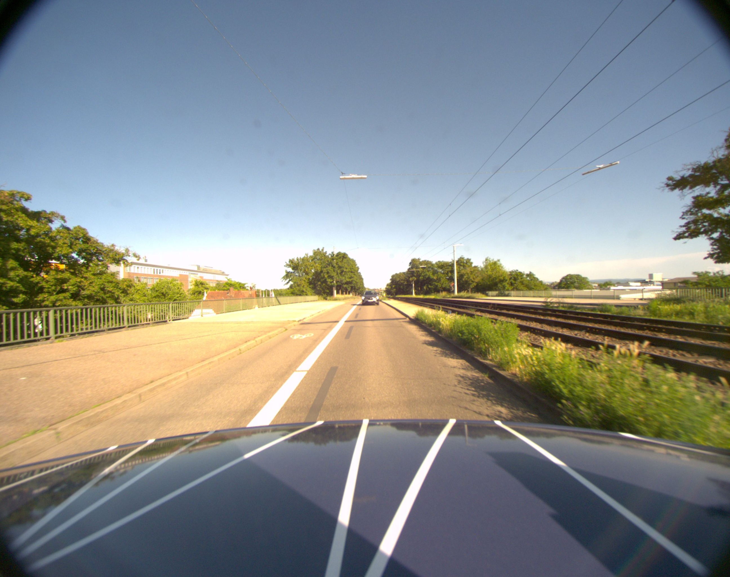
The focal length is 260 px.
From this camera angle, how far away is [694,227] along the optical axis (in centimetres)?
1441

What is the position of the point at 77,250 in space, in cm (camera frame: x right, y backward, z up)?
(-1242, -1102, 175)

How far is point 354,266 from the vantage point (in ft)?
201

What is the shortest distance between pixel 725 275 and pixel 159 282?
423ft

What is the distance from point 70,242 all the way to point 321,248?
53.6 m

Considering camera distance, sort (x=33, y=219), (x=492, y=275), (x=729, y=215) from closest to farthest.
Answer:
(x=33, y=219) < (x=729, y=215) < (x=492, y=275)

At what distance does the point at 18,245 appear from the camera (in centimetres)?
869

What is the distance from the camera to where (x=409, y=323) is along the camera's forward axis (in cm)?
1209

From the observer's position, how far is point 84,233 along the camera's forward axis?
1143 centimetres

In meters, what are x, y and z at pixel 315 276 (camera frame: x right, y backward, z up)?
(-11.50, -58.07, 3.27)

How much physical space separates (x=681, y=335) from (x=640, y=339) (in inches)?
73.3

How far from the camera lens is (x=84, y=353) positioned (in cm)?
666

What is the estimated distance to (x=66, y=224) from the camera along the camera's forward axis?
10.8m

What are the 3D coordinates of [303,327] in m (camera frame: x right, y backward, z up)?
(-2.96, -12.01, -1.70)

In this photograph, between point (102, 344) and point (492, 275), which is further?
point (492, 275)

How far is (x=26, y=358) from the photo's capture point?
6.15 meters

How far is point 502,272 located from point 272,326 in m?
46.8

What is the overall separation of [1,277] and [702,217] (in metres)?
30.5

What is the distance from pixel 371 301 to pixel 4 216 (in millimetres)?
23187

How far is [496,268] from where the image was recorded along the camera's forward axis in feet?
165

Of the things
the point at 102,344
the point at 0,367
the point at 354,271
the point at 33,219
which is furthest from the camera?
the point at 354,271

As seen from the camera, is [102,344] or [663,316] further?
[663,316]

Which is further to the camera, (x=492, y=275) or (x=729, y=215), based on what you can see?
(x=492, y=275)
